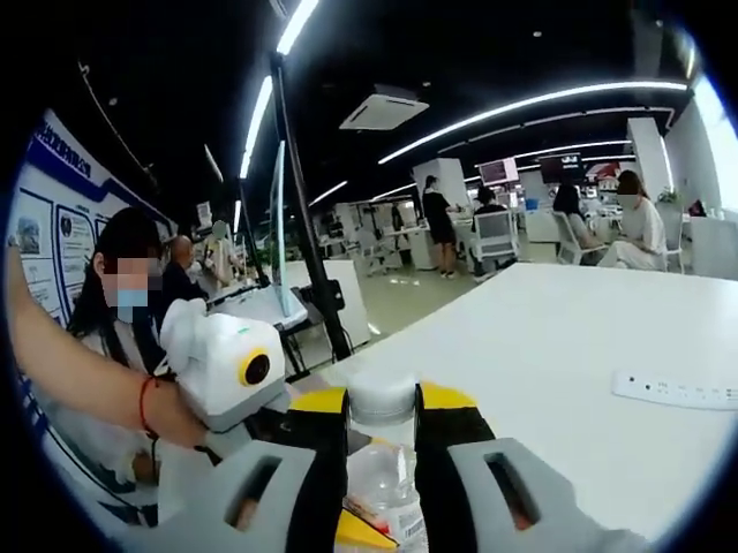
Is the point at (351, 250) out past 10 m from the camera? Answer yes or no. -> No
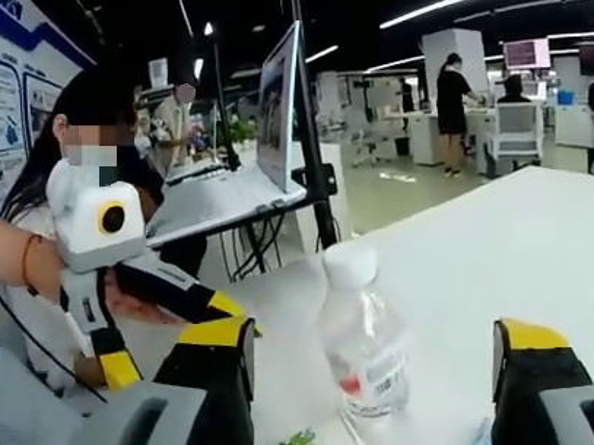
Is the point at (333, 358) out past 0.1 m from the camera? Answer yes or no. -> Yes
